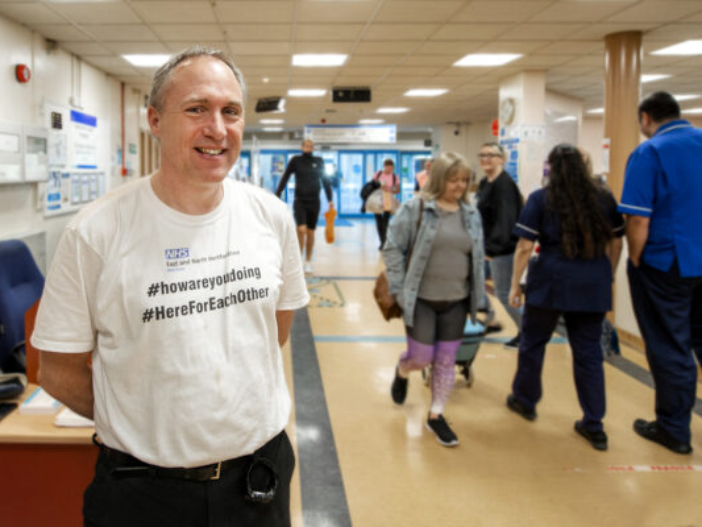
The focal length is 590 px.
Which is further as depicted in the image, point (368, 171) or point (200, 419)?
point (368, 171)

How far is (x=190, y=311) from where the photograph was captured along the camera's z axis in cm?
114

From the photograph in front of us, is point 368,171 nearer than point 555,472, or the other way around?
point 555,472

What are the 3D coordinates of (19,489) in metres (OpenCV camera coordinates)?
(-0.92, 0.63, 1.64)

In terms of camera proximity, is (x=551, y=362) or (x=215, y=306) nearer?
(x=215, y=306)

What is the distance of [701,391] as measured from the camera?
12.3 feet

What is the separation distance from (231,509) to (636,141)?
5.85m

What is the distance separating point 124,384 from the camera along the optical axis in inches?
44.5

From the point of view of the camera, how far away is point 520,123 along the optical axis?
782 centimetres

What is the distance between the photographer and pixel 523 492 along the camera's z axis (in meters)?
2.56

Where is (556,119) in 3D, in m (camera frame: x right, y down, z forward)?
(3.13, -2.20, 9.10)

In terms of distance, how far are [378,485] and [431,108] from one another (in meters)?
10.4

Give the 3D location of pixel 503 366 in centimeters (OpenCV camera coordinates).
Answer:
(109, 74, 427)

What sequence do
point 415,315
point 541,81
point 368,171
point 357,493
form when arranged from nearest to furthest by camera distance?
point 357,493 → point 415,315 → point 541,81 → point 368,171

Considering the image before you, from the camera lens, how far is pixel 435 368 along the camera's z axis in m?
3.13

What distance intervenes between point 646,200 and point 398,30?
3544 mm

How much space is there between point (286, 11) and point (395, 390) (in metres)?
3.36

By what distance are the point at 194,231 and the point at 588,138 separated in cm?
1460

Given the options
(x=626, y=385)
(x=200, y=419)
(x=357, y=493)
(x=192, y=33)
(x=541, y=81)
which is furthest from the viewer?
(x=541, y=81)

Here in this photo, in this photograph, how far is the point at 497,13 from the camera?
16.7ft

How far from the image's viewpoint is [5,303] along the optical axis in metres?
2.70

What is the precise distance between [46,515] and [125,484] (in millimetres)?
716

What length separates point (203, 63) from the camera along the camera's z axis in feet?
3.84
